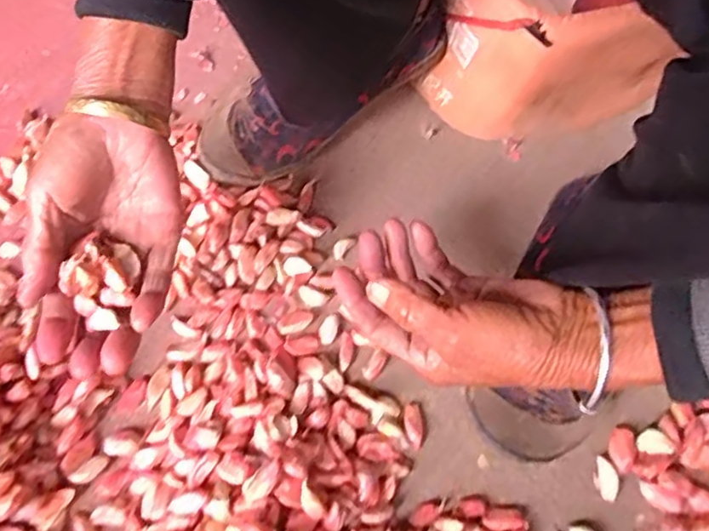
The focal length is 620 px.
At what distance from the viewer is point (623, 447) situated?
0.482m

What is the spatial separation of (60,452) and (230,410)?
11.3 cm

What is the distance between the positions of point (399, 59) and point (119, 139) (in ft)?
0.863

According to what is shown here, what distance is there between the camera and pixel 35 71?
0.523 metres

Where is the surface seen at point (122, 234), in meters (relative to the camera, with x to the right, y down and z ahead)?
(-0.138, -0.019, 0.359)

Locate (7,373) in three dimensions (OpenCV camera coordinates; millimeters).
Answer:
(-225, 69, 396)

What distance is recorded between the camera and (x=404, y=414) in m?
0.467

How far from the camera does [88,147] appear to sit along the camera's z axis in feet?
1.071

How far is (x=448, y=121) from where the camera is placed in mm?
554

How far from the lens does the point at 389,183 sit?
1.760 feet

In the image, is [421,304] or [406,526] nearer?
[421,304]

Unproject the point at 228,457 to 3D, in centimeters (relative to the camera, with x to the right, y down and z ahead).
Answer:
(-8.3, 12.0, 41.7)

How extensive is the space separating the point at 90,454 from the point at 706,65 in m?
0.412

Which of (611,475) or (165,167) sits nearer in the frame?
(165,167)

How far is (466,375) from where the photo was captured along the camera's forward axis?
0.363 m

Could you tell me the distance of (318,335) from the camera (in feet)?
1.563

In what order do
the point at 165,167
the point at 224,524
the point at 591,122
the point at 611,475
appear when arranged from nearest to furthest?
the point at 165,167
the point at 224,524
the point at 611,475
the point at 591,122

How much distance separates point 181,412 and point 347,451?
11.5 centimetres

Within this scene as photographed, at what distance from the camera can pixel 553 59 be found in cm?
45.7

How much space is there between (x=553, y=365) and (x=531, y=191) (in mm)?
246

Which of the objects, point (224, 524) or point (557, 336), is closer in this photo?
point (557, 336)

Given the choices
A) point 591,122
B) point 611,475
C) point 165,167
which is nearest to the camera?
point 165,167

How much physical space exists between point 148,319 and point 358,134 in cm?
28.0
